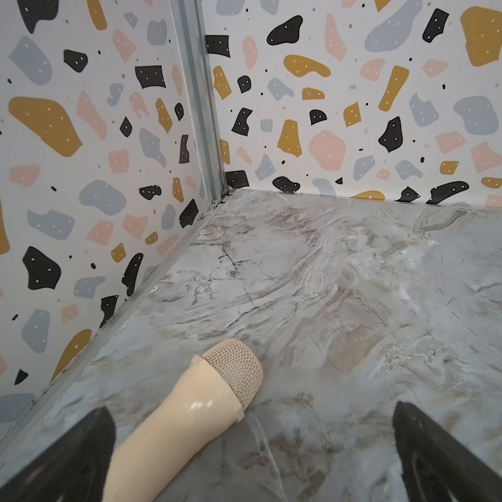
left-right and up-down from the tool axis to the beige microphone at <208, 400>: Left: 2.9 centimeters, down: 5.9 centimeters.
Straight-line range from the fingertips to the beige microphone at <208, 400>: 8.5 centimeters.
